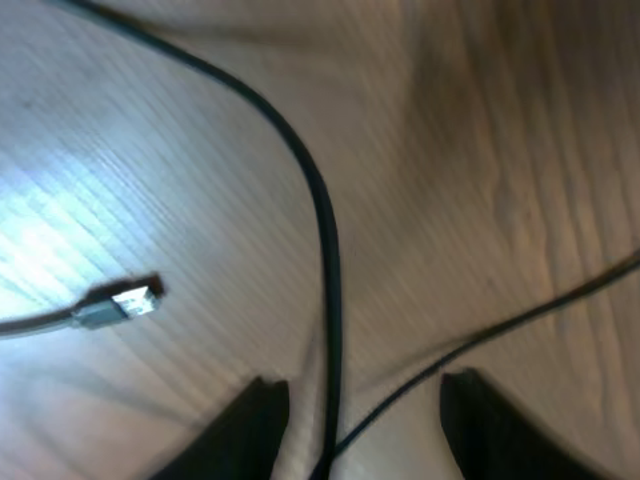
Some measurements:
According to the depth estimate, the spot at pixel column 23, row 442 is 23.0 cm from the camera.
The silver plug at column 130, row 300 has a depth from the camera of 19.4 cm.
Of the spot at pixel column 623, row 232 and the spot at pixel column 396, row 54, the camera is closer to the spot at pixel column 396, row 54.
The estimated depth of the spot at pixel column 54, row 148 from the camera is 16.5 cm.
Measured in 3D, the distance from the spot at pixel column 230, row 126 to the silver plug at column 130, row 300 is 8.9 cm.
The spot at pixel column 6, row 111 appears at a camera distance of 15.8 cm.
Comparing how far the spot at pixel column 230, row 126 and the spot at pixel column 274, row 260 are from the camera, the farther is the spot at pixel column 274, row 260.
